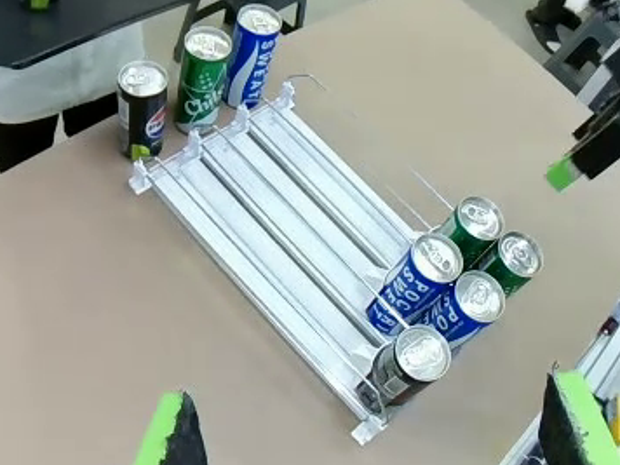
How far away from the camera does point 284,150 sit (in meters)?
0.763

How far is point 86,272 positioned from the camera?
623 mm

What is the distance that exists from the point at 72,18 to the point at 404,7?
0.583 m

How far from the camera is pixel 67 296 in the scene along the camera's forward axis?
604mm

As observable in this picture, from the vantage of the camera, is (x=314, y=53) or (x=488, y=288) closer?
(x=488, y=288)

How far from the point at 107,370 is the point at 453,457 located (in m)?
0.366

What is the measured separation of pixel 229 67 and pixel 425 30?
1.280 feet

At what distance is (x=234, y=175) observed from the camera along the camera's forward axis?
28.61 inches

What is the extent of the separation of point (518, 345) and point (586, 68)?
202.0 centimetres

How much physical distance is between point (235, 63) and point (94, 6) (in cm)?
18.5

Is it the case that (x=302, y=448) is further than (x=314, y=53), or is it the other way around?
(x=314, y=53)

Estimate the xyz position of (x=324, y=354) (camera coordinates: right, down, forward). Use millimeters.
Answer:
(15, 125, 640)

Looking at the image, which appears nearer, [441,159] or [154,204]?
[154,204]

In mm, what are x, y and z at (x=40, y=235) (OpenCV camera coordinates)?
(-286, 4, 629)

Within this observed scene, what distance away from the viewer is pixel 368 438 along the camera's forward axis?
0.608 metres

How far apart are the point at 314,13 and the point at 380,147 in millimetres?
1688

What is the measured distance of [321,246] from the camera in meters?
0.708

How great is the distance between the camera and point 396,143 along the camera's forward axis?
0.829 meters

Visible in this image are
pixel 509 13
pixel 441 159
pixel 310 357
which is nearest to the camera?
pixel 310 357

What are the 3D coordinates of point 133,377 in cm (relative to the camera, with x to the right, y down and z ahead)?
(-17.1, 14.0, 58.3)

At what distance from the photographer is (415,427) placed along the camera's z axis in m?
0.633

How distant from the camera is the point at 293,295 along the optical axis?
2.193 feet

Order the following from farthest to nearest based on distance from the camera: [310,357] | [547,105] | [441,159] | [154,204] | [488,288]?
[547,105]
[441,159]
[154,204]
[310,357]
[488,288]
